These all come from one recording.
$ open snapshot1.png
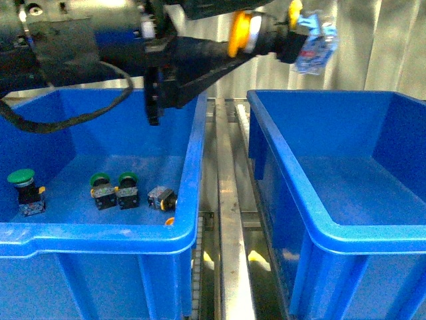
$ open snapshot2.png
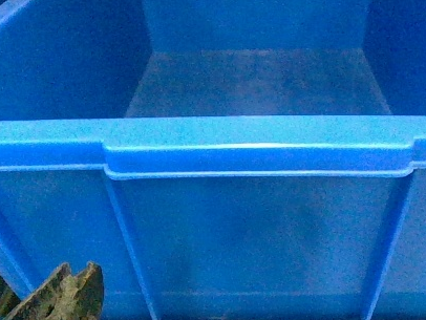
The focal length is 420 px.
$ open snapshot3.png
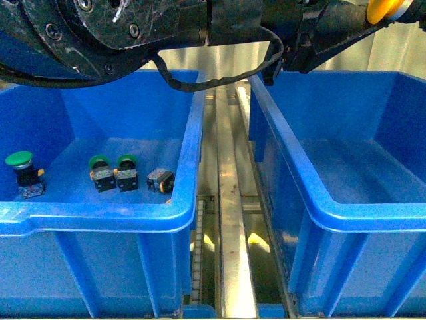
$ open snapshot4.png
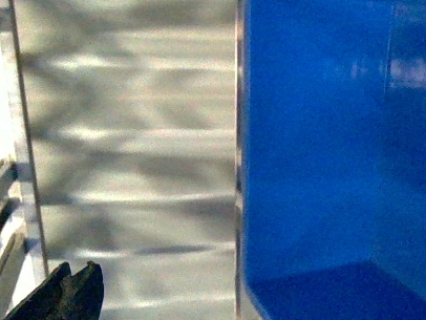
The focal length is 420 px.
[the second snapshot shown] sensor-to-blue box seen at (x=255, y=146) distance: 6.0 inches
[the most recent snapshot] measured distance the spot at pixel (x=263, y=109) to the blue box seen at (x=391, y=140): 6.2 inches
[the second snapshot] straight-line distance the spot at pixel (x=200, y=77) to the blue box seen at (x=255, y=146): 16.6 inches
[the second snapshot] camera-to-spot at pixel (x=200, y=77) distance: 22.1 inches
